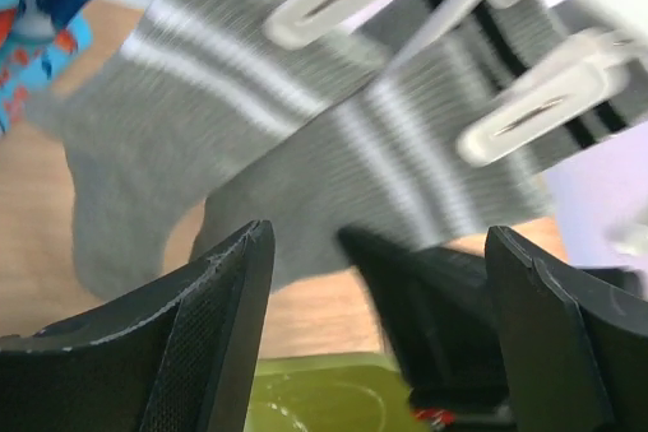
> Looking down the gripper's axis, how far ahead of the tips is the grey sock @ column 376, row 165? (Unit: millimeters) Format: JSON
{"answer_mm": 46}
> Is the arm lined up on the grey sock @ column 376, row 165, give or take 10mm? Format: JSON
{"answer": false}
